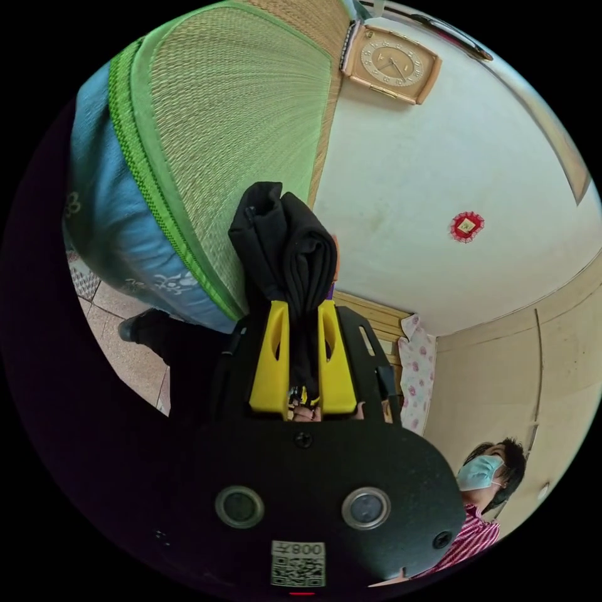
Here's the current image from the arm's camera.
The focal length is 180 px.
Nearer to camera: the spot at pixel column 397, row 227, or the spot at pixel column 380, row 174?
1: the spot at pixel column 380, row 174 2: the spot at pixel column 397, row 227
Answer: 1
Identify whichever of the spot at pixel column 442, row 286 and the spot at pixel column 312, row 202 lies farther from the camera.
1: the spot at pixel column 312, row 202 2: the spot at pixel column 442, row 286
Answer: 2
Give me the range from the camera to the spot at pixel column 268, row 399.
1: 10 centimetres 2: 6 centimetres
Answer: 2
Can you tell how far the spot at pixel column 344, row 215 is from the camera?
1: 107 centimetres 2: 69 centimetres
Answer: 1
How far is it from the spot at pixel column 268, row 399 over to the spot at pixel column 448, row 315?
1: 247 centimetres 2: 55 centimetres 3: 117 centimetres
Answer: 1
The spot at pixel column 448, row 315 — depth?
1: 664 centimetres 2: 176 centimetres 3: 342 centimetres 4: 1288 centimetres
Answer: 2
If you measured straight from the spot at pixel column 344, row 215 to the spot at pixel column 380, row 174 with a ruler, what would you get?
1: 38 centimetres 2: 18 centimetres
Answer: 1
